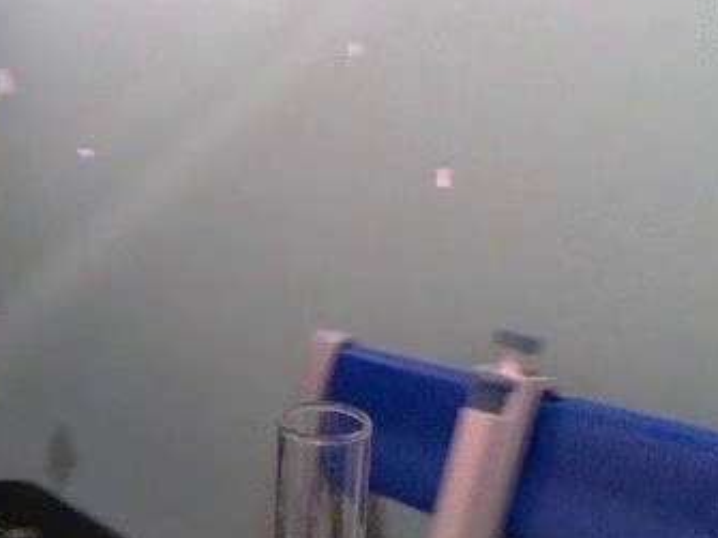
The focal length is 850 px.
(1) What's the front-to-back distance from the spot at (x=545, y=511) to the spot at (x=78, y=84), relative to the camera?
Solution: 0.473 m.
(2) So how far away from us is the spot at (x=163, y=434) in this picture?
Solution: 0.759 m.
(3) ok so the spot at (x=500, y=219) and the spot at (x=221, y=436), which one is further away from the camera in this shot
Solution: The spot at (x=221, y=436).
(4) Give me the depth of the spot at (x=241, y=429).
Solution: 0.684 m.
